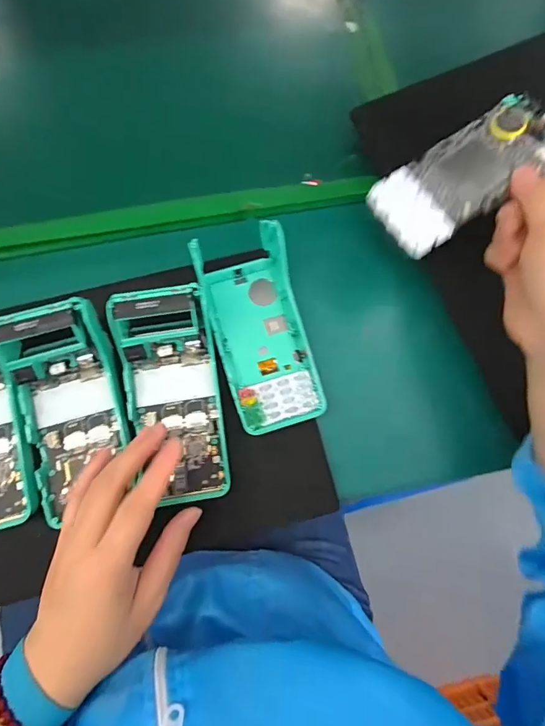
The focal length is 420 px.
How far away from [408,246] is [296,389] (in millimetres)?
148

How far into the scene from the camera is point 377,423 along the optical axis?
451mm

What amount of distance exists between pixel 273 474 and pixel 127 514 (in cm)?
13.9

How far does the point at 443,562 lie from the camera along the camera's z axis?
0.650 m

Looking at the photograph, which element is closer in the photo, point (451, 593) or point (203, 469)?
point (203, 469)

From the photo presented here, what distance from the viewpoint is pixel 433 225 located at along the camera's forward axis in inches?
12.80

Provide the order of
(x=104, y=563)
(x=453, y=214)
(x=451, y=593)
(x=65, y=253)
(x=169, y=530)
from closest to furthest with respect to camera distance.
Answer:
1. (x=104, y=563)
2. (x=169, y=530)
3. (x=453, y=214)
4. (x=65, y=253)
5. (x=451, y=593)

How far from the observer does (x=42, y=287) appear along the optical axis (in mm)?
402

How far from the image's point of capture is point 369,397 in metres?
0.456

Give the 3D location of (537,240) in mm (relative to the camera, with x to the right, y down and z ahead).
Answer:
(180, -84, 299)

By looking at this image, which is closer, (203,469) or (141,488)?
(141,488)

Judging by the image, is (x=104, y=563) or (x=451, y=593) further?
(x=451, y=593)

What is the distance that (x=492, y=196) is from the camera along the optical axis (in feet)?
1.059

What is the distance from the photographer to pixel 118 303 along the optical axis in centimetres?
31.9

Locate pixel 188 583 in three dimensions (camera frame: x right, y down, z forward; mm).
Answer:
(-75, 193, 372)

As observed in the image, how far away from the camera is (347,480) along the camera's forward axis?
0.439 meters

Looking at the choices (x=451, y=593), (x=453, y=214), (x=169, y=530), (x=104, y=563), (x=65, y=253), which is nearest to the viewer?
(x=104, y=563)

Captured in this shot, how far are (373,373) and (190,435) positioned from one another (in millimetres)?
210

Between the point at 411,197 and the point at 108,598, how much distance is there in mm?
352

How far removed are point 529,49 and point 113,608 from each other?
2.038ft

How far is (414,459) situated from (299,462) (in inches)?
5.26

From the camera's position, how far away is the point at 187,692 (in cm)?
23.9

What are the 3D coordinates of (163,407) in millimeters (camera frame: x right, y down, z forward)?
(-94, 38, 358)
